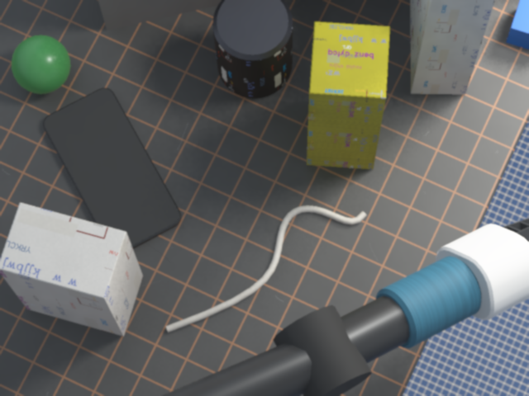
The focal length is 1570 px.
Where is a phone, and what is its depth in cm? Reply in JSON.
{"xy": [111, 167], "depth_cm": 151.1}
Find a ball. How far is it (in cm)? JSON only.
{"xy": [40, 64], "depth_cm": 149.2}
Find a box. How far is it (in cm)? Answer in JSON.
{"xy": [71, 269], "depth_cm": 132.5}
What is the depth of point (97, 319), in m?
1.43
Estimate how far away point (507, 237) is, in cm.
127.8
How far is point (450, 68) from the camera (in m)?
1.47
